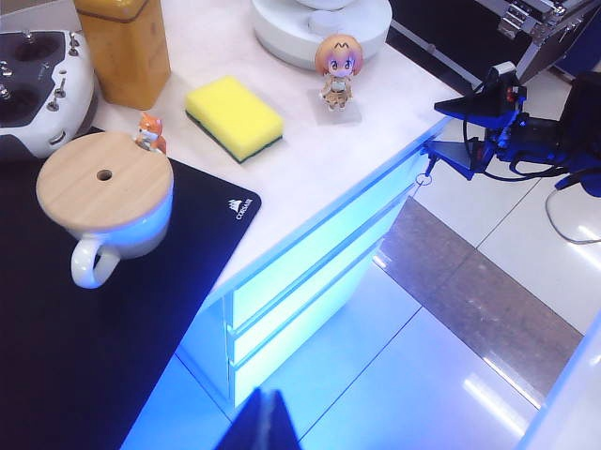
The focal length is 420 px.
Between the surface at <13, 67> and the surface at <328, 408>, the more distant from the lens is the surface at <328, 408>.
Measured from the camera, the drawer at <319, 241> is 554 millimetres away.
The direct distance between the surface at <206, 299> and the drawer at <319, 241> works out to 197 millimetres.
